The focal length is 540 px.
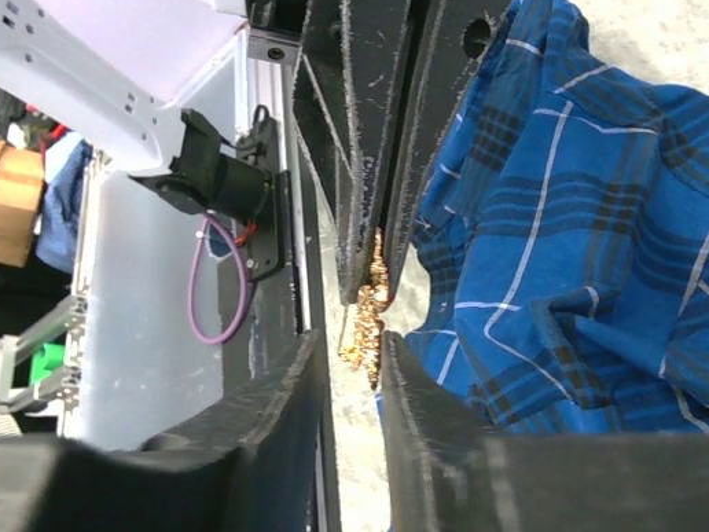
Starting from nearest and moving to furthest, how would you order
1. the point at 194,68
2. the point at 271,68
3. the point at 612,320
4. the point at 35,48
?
1. the point at 612,320
2. the point at 35,48
3. the point at 271,68
4. the point at 194,68

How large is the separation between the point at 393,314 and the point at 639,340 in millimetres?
255

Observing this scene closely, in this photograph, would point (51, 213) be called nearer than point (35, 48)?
No

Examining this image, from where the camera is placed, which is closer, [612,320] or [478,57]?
[478,57]

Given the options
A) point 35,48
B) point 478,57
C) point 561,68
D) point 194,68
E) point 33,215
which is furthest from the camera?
point 33,215

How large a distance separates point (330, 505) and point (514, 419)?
235mm

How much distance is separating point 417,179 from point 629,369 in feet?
0.46

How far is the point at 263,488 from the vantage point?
0.08m

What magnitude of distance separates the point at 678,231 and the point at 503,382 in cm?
12.0

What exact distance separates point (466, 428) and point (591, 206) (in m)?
0.22

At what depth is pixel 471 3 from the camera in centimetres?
13.4

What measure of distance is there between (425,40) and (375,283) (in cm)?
6.6

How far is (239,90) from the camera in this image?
0.73 metres

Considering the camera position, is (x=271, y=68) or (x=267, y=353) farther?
(x=271, y=68)

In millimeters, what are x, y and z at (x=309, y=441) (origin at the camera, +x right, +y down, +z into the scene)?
(-11, 42, 128)

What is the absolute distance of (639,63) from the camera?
1.186ft

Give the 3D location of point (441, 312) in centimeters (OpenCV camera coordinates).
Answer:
(6.8, 3.6, 41.8)

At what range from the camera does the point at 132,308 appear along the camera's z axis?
2.599 ft

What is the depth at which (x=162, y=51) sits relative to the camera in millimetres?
795

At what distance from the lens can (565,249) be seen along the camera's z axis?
0.26 meters

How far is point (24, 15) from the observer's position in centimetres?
36.5

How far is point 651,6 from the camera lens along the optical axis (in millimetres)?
366

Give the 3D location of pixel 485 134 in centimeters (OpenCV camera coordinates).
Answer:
(9.4, -9.4, 38.4)
